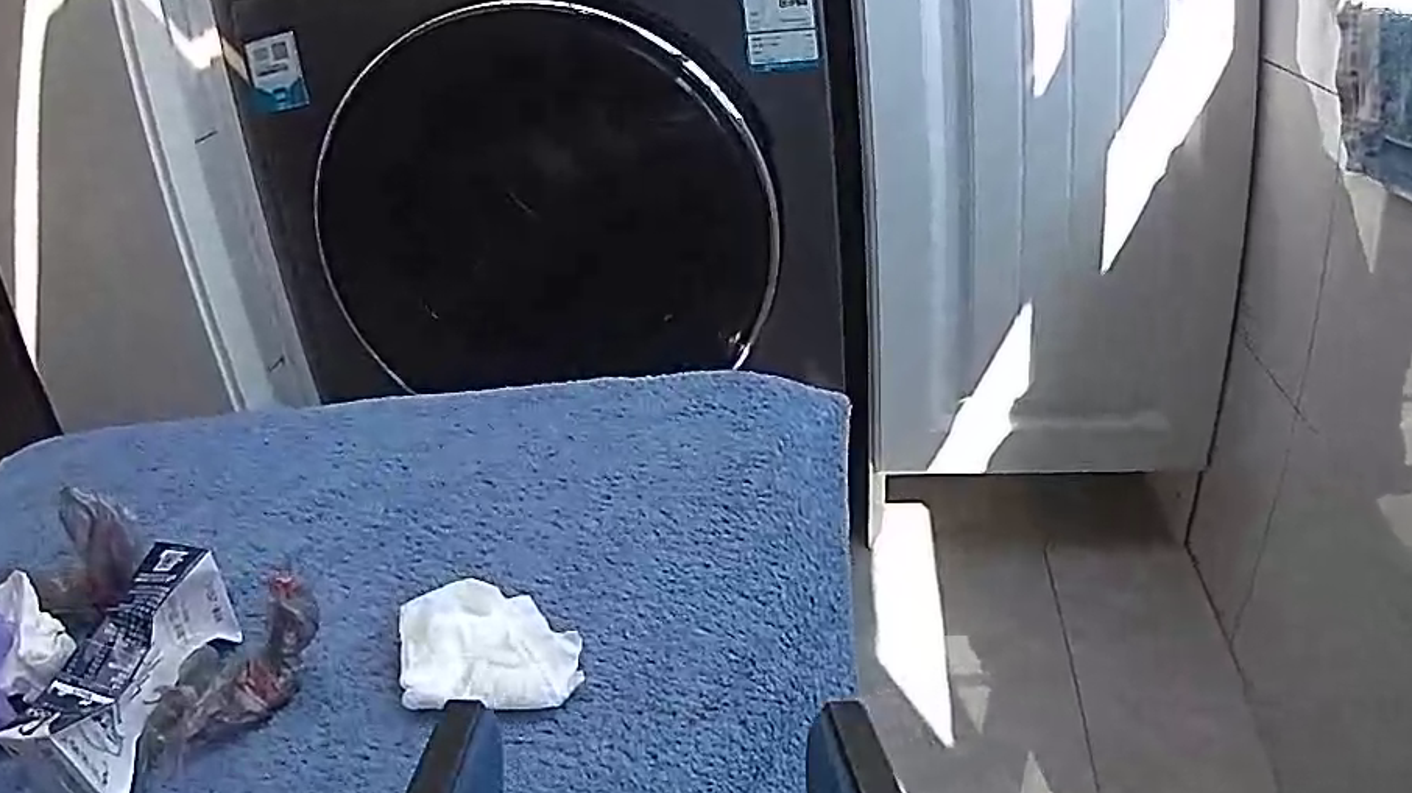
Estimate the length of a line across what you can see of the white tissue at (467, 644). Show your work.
Real size: about 7.4 cm
Opposite edges: (401, 644), (580, 644)
Size in the image = 580 - 401 = 179 px
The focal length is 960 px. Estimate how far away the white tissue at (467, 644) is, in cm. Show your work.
Depth = focal length * real size / size in the image = 960 * 7.4 / 179 = 39.7 cm
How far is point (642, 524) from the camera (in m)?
0.454
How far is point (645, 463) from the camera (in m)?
0.495
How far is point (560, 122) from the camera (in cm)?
84.7
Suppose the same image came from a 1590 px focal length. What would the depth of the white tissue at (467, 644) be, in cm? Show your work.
Depth = focal length * real size / size in the image = 1590 * 7.4 / 179 = 65.7 cm
